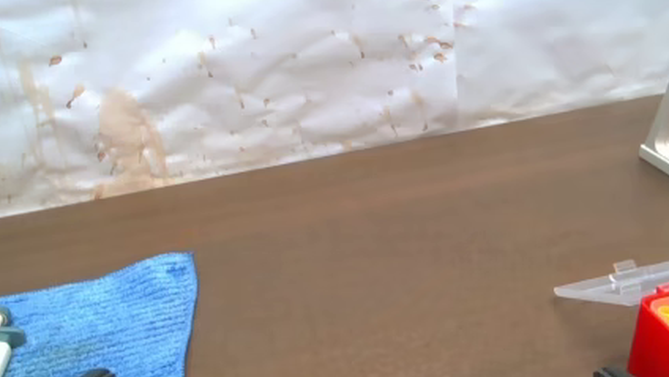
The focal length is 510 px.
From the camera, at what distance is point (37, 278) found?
457mm

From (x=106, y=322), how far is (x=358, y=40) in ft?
1.290

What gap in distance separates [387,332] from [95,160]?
0.415 metres

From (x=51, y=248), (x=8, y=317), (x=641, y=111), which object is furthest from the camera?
(x=641, y=111)

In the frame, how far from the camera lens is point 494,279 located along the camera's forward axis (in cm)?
38.0

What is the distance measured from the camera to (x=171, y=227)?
1.686ft

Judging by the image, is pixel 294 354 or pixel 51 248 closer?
pixel 294 354

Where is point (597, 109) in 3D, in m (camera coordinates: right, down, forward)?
(0.336, -0.100, 0.652)

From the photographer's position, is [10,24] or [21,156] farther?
[21,156]

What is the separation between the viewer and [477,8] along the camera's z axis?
1.968 feet

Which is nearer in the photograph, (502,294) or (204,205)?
(502,294)

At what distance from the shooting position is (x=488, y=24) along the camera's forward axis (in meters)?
0.608

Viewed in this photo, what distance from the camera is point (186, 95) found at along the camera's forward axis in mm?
581

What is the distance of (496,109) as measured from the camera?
65.0 centimetres

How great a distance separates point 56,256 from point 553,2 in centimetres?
61.3

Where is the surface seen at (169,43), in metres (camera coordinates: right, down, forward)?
(-0.177, -0.155, 0.559)

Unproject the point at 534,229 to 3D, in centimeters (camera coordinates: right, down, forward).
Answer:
(17.1, 3.5, 43.4)

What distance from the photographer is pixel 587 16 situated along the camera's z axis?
24.74 inches

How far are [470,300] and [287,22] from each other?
0.365m

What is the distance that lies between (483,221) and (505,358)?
0.536 feet

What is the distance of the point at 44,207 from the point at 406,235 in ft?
1.406

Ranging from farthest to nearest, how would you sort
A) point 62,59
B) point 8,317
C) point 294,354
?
point 62,59 → point 8,317 → point 294,354

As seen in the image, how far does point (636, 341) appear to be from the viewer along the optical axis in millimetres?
270
